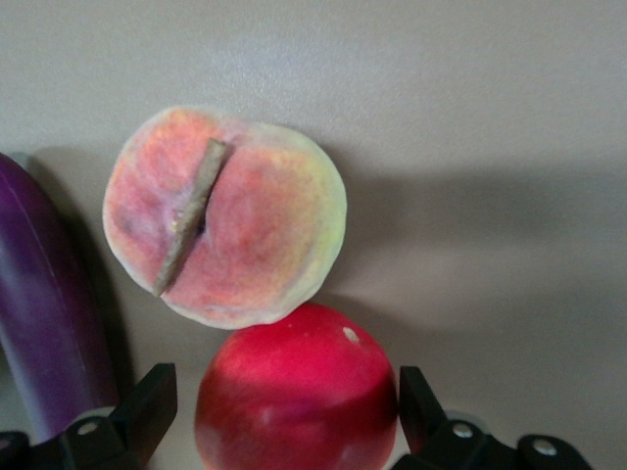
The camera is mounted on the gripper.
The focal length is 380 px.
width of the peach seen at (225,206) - 8.3 centimetres
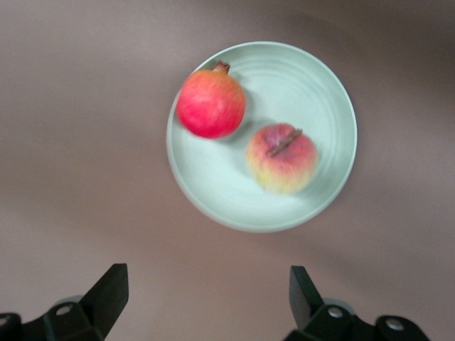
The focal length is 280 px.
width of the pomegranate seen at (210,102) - 7.7 centimetres
